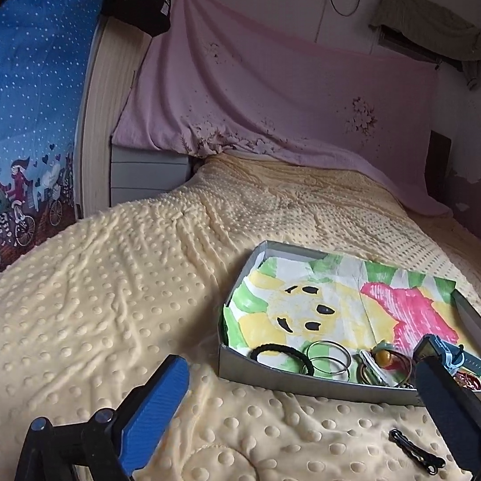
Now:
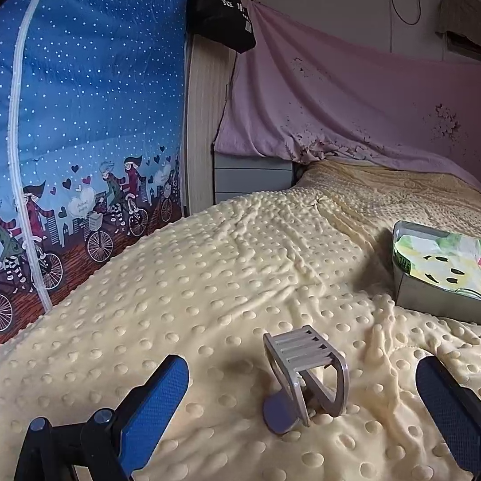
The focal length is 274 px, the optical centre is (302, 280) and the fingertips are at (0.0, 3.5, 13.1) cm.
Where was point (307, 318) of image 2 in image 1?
[105, 404]
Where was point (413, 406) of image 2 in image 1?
out of view
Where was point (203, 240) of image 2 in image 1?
[36, 287]
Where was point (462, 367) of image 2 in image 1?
out of view
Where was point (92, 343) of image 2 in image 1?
out of view
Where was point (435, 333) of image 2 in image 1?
[255, 426]
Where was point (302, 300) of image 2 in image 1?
[105, 377]
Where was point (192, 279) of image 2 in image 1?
[12, 347]
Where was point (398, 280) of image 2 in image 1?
[218, 348]
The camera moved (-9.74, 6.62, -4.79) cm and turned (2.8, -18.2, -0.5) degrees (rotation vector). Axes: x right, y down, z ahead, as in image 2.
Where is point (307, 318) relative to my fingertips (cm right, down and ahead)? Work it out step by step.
Same point in image 1: (105, 404)
Lens distortion: too large to triangulate
Depth ≈ 22.7 cm
Right of the camera = (x - centre x) * depth / focal length = (307 - 302) * 22.7 / 274 = 0.4 cm
Down from the camera = (y - centre y) * depth / focal length = (318 - 280) * 22.7 / 274 = 3.1 cm
Offset = (right, down, depth) - fingertips = (0.4, 3.1, 22.7) - (0.0, 3.5, 13.1) = (0.4, -0.4, 9.6) cm
If I closed now, would that point be between the fingertips? no
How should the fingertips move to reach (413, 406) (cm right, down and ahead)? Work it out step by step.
Same point in image 1: out of view, so can't triangulate
Depth ≈ 14.8 cm
Right of the camera ≈ 6.9 cm
Down from the camera ≈ 7.8 cm
Offset = (right, down, depth) - fingertips = (6.9, 7.8, 14.8) - (0.0, 3.5, 13.1) = (6.9, 4.3, 1.7) cm
If I closed now, would that point be between the fingertips? no
